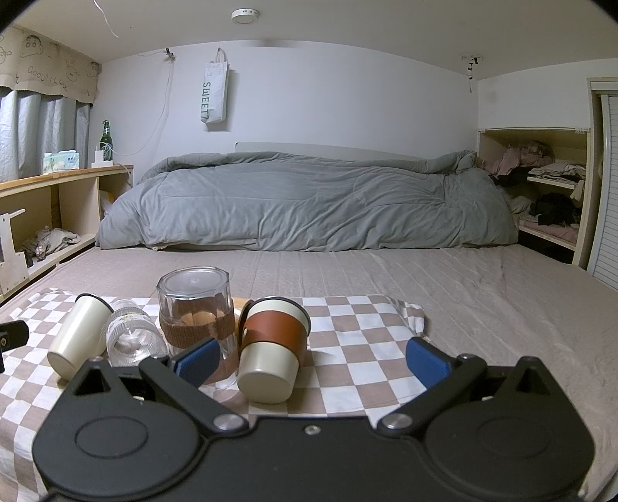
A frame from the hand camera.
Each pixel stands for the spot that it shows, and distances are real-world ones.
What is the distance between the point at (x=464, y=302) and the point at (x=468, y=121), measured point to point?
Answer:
The point at (x=464, y=302) and the point at (x=468, y=121) sit about 129.6 cm from each other.
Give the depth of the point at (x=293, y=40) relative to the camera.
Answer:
The depth of the point at (x=293, y=40) is 110.0 cm.
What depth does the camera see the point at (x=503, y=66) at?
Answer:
The range from the camera to the point at (x=503, y=66) is 96.7 cm.
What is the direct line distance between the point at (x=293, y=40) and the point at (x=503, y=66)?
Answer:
The Euclidean distance from the point at (x=293, y=40) to the point at (x=503, y=66) measures 109.7 cm.
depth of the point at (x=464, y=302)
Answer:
The point at (x=464, y=302) lies at roughly 66.0 cm from the camera.
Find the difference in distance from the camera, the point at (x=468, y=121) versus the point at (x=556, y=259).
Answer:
Depth-wise, the point at (x=468, y=121) exceeds the point at (x=556, y=259) by 34.3 cm.
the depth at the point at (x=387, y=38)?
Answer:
The point at (x=387, y=38) is at a depth of 100.9 cm.
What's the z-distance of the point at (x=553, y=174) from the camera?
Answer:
From where the picture was taken, the point at (x=553, y=174) is about 94.7 cm away.
